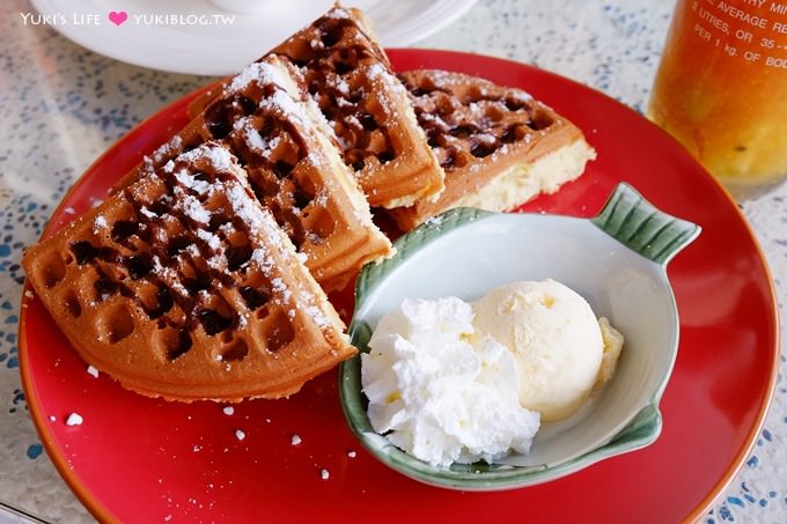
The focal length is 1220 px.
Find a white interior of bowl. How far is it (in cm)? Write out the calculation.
Location: (575, 270)
Edge pixels: (434, 240), (668, 374)
Size in the image = √((668 − 434)² + (374 − 240)²) = 270 px
Real size ≈ 9.1 cm
Distance from the camera = focal length × real size ÷ size in the image = 1220 × 9.1 ÷ 270 = 41.1 cm
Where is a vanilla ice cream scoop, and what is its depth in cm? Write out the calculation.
Location: (545, 342)
Edge pixels: (510, 283), (581, 403)
Size in the image = √((581 − 510)² + (403 − 283)²) = 139 px
Real size ≈ 4.3 cm
Distance from the camera = focal length × real size ÷ size in the image = 1220 × 4.3 ÷ 139 = 37.7 cm
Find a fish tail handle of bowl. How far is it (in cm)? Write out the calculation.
Location: (644, 226)
Edge pixels: (604, 206), (685, 245)
Size in the image = √((685 − 604)² + (245 − 206)²) = 90 px
Real size ≈ 3.0 cm
Distance from the camera = focal length × real size ÷ size in the image = 1220 × 3.0 ÷ 90 = 40.7 cm
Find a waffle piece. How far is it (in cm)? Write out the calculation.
Location: (188, 288)
Edge pixels: (46, 240), (354, 351)
Size in the image = √((354 − 46)² + (351 − 240)²) = 327 px
Real size ≈ 10.4 cm
Distance from the camera = focal length × real size ÷ size in the image = 1220 × 10.4 ÷ 327 = 38.8 cm
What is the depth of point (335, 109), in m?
0.44
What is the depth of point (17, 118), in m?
0.54
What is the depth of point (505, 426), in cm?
36.4
